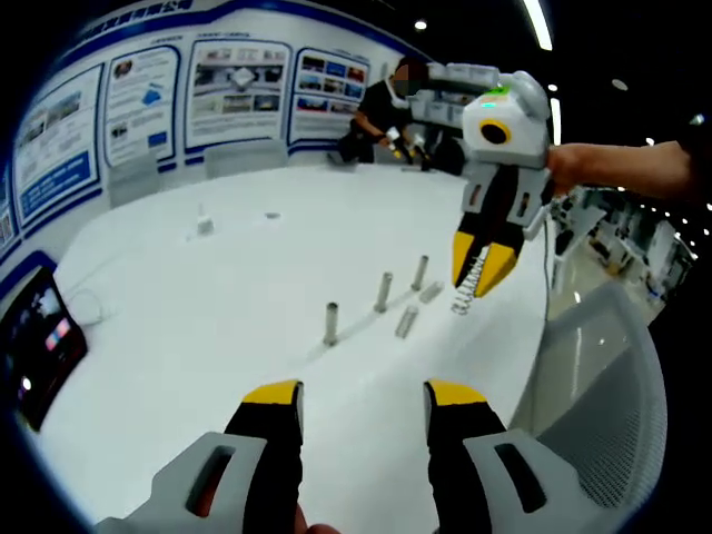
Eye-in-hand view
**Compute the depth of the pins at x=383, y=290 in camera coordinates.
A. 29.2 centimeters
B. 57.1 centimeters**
A

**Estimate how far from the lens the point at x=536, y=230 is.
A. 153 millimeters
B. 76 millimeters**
A

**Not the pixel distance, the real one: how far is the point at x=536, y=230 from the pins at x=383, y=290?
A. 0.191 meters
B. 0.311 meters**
A

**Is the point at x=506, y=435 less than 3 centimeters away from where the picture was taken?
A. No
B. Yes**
A

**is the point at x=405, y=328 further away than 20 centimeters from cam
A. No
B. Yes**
B

